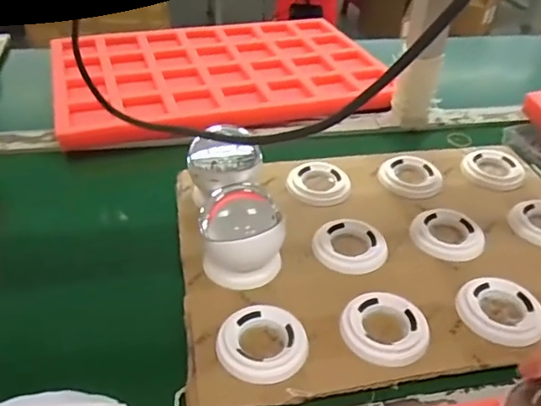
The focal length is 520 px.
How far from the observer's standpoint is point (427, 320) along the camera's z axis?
0.444 meters

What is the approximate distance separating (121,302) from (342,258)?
0.770 feet

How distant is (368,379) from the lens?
1.333 feet

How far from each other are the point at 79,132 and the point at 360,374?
45.6 centimetres

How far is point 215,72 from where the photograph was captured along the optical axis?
2.644 feet

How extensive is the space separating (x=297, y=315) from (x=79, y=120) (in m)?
0.413

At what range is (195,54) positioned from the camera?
855mm

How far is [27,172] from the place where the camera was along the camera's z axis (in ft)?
2.016

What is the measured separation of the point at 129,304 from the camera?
550 mm

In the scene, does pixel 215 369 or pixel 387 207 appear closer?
pixel 215 369

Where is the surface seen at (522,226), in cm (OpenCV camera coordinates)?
(26.2, 2.5, 54.5)

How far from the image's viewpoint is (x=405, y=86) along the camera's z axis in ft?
2.329

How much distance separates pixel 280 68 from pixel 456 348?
0.543m

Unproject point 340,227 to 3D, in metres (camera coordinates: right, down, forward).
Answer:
(0.072, 0.025, 0.534)

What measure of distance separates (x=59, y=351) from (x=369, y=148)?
18.37 inches

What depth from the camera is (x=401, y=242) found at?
1.729 feet

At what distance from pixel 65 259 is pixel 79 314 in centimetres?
5.7

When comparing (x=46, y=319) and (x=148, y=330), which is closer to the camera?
(x=46, y=319)

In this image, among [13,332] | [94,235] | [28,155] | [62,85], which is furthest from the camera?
[62,85]

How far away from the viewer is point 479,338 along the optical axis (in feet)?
1.424

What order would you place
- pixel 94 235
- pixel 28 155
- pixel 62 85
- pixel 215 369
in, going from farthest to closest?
pixel 62 85 → pixel 28 155 → pixel 94 235 → pixel 215 369

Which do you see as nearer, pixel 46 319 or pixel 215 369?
pixel 215 369

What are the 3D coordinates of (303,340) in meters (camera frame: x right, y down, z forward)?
(0.026, 0.111, 0.423)
